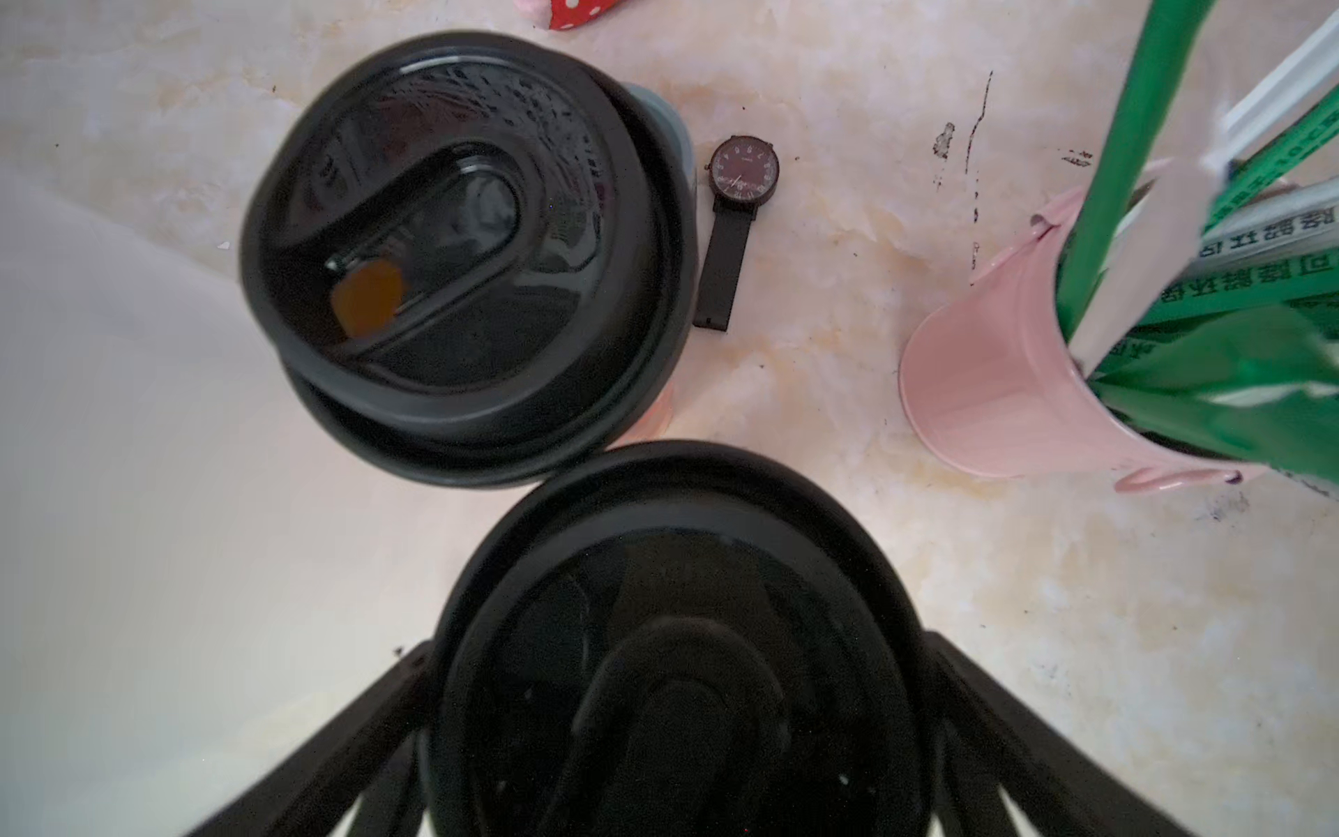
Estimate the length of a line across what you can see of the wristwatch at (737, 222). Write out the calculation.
True size: about 10.2 cm
Edges: (729, 319), (746, 136)
Size in the image = sqrt((746 - 729)^2 + (319 - 136)^2) = 184 px
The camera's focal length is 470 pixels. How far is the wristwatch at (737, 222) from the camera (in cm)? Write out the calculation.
Distance = focal length * true size / size in the image = 470 * 10.2 / 184 = 26.1 cm
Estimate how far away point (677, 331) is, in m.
0.091
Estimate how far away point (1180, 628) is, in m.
0.234
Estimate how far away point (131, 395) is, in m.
0.278
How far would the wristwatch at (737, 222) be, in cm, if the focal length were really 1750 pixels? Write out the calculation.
Distance = focal length * true size / size in the image = 1750 * 10.2 / 184 = 97.0 cm
